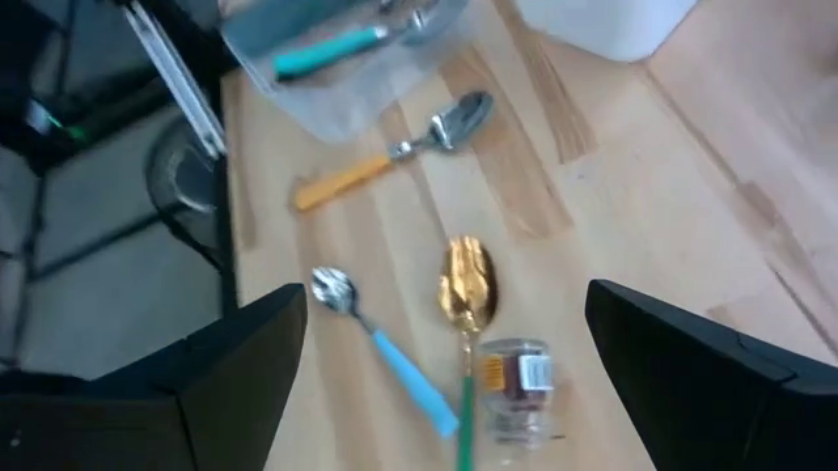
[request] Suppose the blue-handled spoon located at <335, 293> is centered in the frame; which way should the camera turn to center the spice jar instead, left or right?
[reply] Right.
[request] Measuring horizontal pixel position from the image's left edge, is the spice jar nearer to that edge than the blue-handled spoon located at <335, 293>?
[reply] No.
